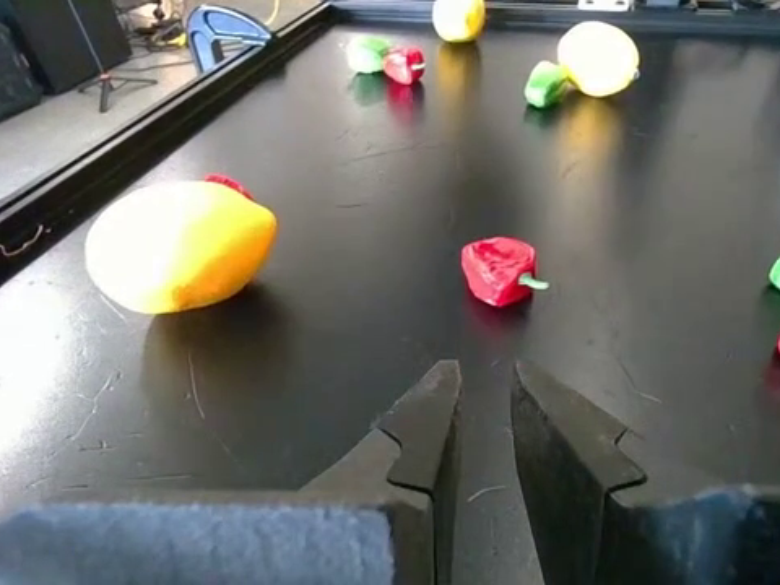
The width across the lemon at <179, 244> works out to 2 inches.
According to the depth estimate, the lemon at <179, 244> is 9 inches from the camera.
